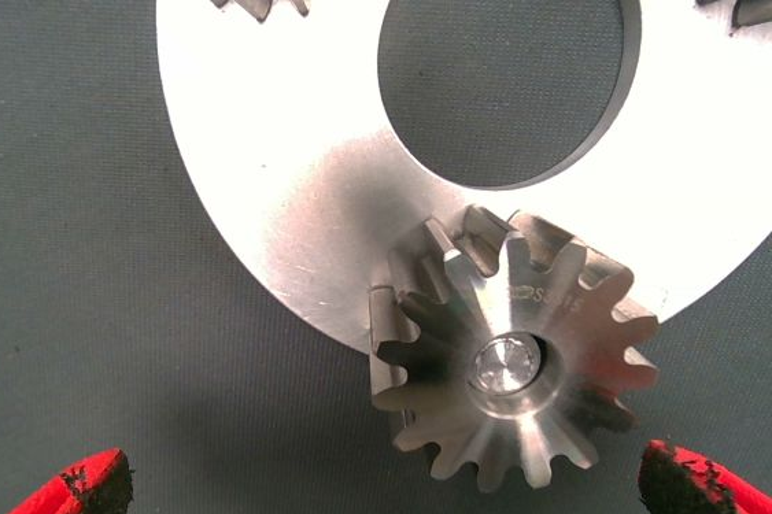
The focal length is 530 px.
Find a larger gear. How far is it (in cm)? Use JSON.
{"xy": [505, 329], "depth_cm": 8.9}
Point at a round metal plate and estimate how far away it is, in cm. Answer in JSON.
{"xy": [307, 181], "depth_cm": 10.9}
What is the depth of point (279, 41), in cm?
9.9
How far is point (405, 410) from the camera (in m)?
0.096
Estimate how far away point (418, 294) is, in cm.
8.8
